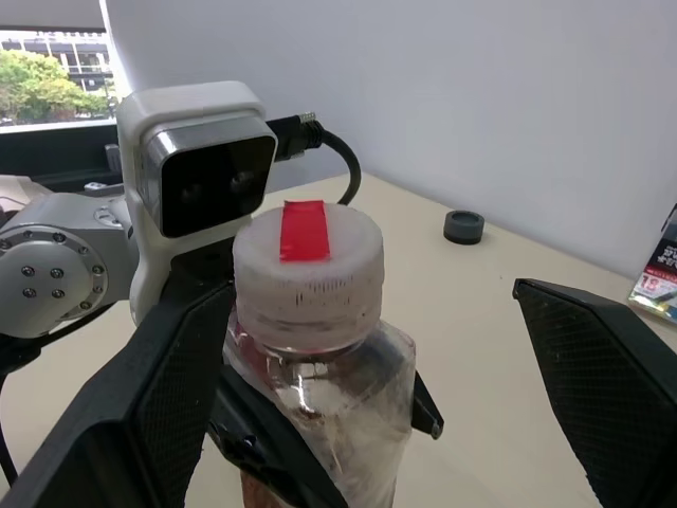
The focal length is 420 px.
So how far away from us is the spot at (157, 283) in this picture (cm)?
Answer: The spot at (157, 283) sits about 17.1 centimeters away.
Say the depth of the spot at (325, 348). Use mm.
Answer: 107 millimeters, roughly.
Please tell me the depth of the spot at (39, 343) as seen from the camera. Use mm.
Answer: Depth: 240 millimeters.
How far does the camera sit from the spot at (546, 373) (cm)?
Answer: Around 9.0 centimeters.
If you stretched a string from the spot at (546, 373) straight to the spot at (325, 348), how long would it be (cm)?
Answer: They're about 5.1 centimeters apart.
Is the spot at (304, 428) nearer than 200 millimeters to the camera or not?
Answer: Yes.
